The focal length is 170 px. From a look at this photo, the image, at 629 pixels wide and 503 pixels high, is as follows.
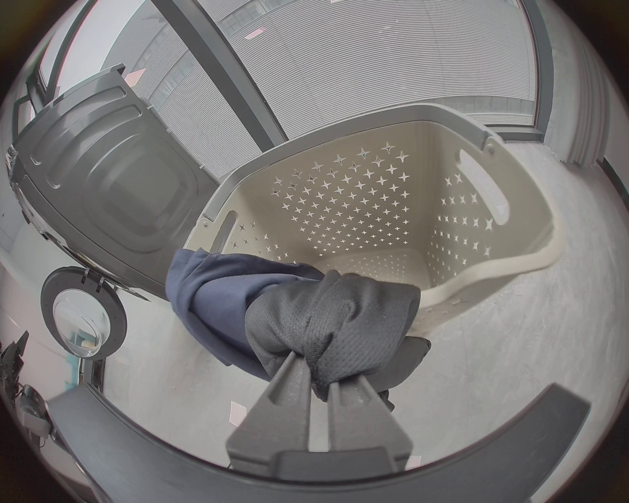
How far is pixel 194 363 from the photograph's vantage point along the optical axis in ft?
1.66

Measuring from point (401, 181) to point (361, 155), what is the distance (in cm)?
8.6

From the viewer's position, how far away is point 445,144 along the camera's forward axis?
0.536 feet

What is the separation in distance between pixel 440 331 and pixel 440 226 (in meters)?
0.23

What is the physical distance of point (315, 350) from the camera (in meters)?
0.07

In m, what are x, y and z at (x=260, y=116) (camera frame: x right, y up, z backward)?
(-0.210, 0.522, -0.536)

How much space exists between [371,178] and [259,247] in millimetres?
252

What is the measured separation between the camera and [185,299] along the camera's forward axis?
122mm

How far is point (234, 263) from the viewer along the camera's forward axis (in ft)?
0.56

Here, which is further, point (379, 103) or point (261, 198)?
point (379, 103)

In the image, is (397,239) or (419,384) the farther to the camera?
(397,239)

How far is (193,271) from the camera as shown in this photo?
13.5 cm

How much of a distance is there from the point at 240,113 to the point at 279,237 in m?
0.53

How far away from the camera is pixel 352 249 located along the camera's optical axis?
1.544 ft

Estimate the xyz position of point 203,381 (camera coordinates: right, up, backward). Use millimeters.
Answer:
(-403, -475, -450)

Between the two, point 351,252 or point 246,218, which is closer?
point 246,218

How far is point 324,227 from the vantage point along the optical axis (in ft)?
1.31
